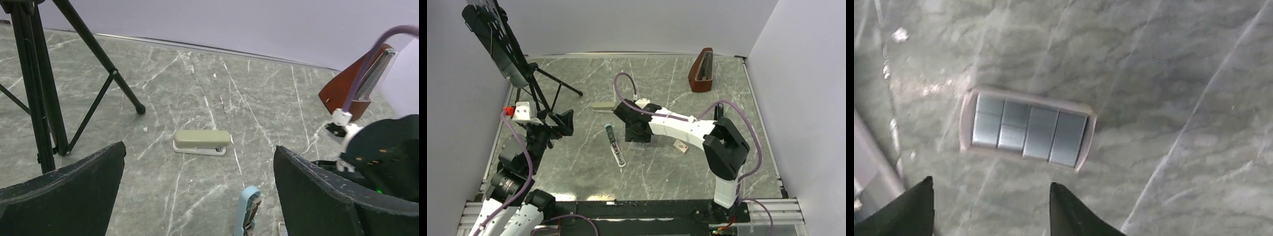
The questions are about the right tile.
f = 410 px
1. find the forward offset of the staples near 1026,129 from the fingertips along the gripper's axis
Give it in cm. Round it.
approximately 5 centimetres
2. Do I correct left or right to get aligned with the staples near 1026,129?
right
